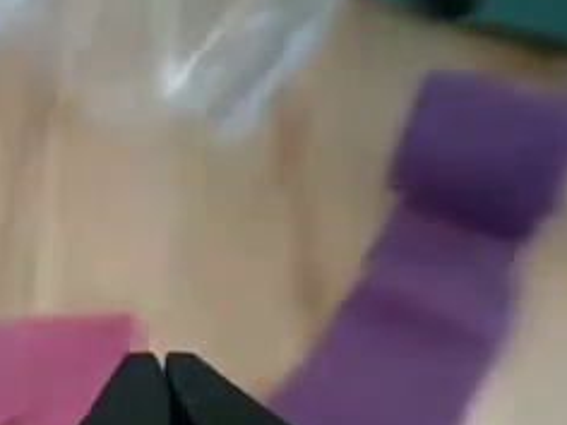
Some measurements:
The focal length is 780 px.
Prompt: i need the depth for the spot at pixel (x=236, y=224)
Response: ~305 mm

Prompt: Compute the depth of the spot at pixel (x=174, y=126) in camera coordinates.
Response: ~337 mm

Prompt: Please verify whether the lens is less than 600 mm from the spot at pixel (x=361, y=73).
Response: yep

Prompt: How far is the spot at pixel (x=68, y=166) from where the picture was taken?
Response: ~321 mm

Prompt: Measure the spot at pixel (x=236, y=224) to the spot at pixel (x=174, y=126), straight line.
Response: ~60 mm

